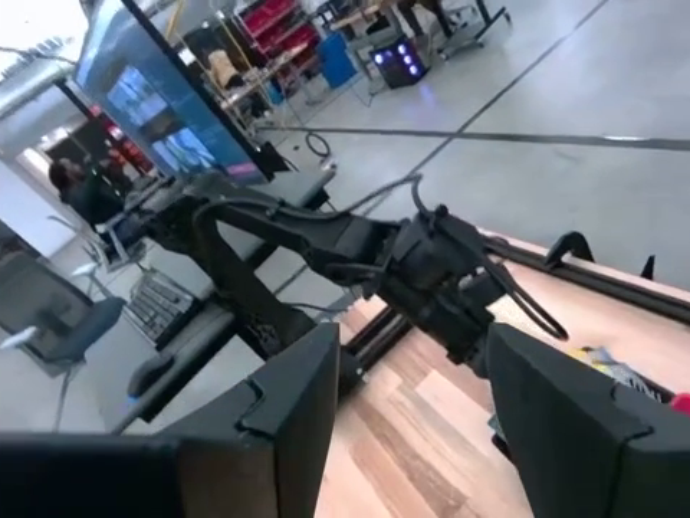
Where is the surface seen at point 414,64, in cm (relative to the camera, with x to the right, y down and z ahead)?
(73.4, -203.3, 483.8)

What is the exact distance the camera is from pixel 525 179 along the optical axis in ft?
8.195

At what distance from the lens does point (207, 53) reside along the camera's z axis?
196.89 inches

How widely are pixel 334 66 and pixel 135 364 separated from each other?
5.062m

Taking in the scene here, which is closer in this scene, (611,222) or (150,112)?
(150,112)

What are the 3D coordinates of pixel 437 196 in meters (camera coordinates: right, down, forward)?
(0.588, -0.393, 2.916)

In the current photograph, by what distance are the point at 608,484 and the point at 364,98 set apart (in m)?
5.834

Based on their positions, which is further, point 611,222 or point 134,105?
point 611,222

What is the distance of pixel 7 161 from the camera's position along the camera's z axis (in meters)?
4.489

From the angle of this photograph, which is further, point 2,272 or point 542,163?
point 2,272

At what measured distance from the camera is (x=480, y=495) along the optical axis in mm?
518

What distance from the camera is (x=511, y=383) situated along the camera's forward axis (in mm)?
89

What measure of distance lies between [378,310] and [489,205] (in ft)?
6.003

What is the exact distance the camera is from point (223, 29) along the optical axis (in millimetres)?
5005

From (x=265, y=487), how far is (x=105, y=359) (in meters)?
1.448

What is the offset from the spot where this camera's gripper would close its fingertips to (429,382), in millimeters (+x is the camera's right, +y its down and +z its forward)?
(109, 164, 578)

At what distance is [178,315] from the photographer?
1.185m

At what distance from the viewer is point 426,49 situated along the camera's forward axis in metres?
4.959

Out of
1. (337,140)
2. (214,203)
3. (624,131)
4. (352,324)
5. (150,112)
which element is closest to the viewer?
(214,203)

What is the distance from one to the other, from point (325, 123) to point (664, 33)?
11.513 feet

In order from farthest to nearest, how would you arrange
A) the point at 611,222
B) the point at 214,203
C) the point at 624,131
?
the point at 624,131 → the point at 611,222 → the point at 214,203

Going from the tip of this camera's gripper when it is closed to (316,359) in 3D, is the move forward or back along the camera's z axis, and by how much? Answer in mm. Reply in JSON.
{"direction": "back", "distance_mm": 25}

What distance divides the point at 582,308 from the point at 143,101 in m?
1.002

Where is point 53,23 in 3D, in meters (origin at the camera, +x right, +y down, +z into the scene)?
(-2.561, -2.075, 4.239)

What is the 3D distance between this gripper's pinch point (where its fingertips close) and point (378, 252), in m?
0.392

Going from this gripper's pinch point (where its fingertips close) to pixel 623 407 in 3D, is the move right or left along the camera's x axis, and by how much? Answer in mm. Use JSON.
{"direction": "right", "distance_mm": 22}

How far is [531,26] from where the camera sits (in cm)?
426.1
